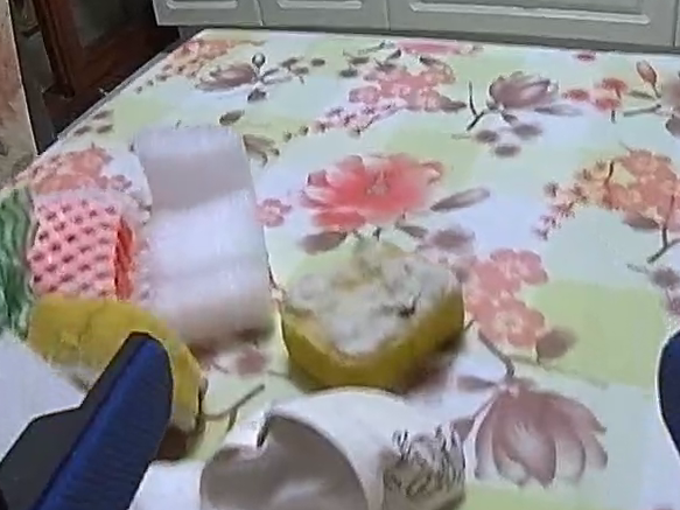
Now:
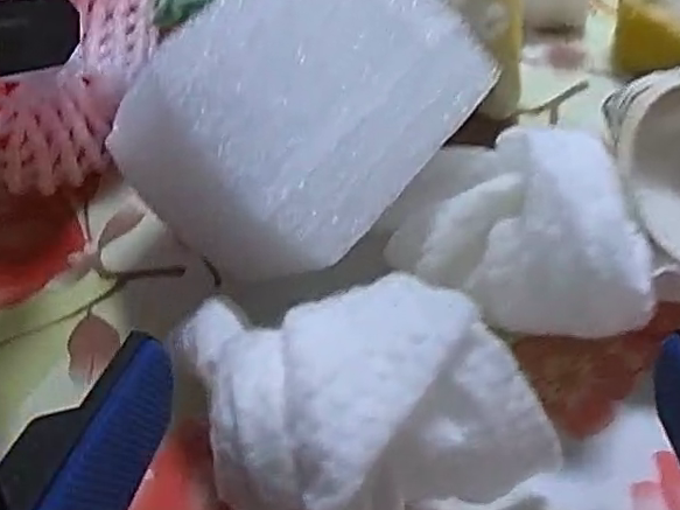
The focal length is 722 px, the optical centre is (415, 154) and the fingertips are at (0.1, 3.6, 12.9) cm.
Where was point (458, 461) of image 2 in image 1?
out of view
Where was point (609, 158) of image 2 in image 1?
[198, 492]
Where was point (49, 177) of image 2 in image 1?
out of view
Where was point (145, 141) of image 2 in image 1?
out of view
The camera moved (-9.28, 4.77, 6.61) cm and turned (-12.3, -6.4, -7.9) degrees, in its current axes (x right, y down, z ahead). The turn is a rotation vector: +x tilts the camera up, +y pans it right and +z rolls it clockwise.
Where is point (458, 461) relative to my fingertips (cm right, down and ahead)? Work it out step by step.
In image 1: out of view, so can't triangulate
Depth ≈ 11.1 cm
Right of the camera ≈ 0.7 cm
Down from the camera ≈ 5.0 cm
Offset = (right, down, depth) − fingertips = (0.7, 5.0, 11.1) − (0.1, 3.6, 12.9) = (0.6, 1.4, -1.8) cm
Would closing now pinch that exact spot? yes
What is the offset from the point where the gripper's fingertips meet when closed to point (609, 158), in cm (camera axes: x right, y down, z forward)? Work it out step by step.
In image 1: (198, 492)
Lens distortion: too large to triangulate
Depth ≈ 14.5 cm
Right of the camera = (x − centre x) × depth / focal length = (609 − 415) × 14.5 / 722 = 3.9 cm
Down from the camera = (y − centre y) × depth / focal length = (158 − 154) × 14.5 / 722 = 0.1 cm
Offset = (right, down, depth) − fingertips = (3.9, 0.1, 14.5) − (0.1, 3.6, 12.9) = (3.8, -3.5, 1.6) cm
Would closing now pinch that exact spot? no
